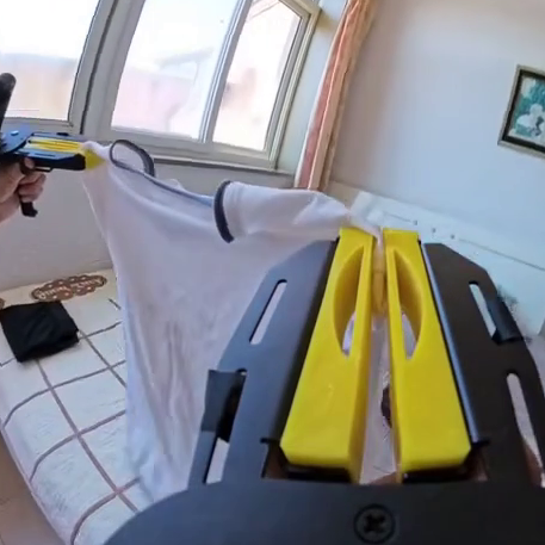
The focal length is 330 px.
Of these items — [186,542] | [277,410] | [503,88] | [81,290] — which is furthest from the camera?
[503,88]

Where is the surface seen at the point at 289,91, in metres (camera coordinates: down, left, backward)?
(-1.305, -0.054, -2.255)

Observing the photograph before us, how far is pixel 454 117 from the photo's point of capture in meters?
1.844

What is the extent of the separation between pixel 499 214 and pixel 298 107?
1608 millimetres

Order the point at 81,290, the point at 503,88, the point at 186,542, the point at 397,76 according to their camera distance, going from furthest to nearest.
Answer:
the point at 397,76 → the point at 503,88 → the point at 81,290 → the point at 186,542

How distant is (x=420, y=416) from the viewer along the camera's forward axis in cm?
5.9

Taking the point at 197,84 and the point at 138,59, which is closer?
the point at 138,59

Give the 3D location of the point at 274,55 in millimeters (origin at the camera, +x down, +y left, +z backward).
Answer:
(-1478, 74, -2067)

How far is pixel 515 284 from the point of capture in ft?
5.626

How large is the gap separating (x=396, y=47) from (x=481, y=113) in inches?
31.75

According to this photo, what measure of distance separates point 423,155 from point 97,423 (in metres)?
2.255

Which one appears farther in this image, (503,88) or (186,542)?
(503,88)

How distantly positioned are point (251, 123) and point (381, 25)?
1223 millimetres

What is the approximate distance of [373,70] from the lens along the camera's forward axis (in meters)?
2.112

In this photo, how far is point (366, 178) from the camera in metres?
2.315

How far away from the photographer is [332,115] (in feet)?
6.923

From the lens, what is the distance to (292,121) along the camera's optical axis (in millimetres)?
2338

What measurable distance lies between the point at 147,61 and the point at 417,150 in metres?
1.748

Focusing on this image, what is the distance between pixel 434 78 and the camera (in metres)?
1.867

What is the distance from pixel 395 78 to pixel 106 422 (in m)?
2.483

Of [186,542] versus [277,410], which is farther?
[277,410]

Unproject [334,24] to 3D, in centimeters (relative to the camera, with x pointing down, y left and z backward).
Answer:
(-179.5, -32.0, -202.8)

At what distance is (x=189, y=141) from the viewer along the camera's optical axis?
1793 millimetres
